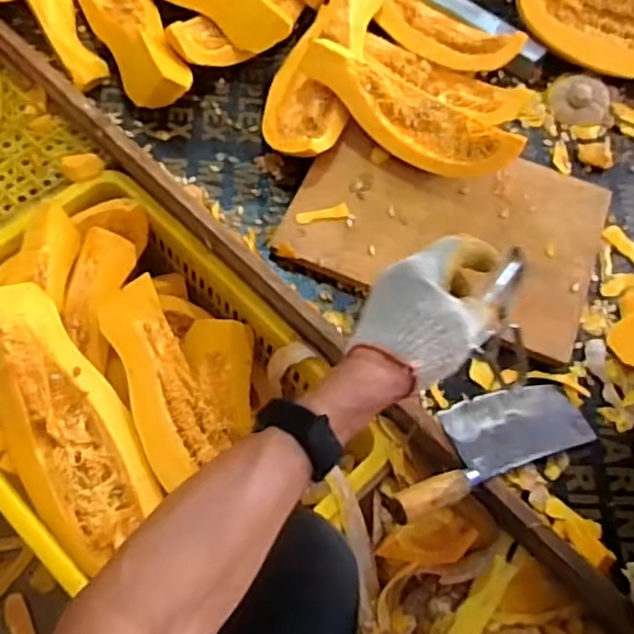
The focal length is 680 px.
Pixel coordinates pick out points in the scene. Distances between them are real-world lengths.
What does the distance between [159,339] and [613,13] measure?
0.814 metres

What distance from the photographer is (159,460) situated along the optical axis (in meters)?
0.750

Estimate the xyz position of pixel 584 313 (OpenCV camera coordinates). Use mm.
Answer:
(324, -4, 858)

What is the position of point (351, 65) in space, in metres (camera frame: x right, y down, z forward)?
(0.042, -0.321, 0.886)

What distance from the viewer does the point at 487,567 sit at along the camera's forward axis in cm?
73.3

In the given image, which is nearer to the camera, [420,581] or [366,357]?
[366,357]

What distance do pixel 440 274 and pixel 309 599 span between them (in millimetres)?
262

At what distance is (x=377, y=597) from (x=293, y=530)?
25.0cm

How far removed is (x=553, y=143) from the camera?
0.986m

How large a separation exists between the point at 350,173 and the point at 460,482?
41.4cm

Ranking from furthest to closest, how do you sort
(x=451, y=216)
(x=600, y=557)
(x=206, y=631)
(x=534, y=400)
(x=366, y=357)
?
(x=451, y=216), (x=534, y=400), (x=600, y=557), (x=366, y=357), (x=206, y=631)

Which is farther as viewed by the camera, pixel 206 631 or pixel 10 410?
pixel 10 410

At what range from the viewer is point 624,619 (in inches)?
27.03

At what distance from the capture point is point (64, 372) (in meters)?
0.739

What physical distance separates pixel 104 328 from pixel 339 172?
0.354 m

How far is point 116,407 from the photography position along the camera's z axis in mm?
754

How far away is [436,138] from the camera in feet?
2.931

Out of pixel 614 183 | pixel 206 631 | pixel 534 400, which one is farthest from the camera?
pixel 614 183

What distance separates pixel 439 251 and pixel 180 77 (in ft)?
1.791

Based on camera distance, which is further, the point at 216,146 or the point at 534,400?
the point at 216,146

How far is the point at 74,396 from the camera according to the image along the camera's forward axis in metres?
0.739

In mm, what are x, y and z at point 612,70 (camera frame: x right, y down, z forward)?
(431, -360, 1043)

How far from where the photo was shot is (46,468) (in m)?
0.721
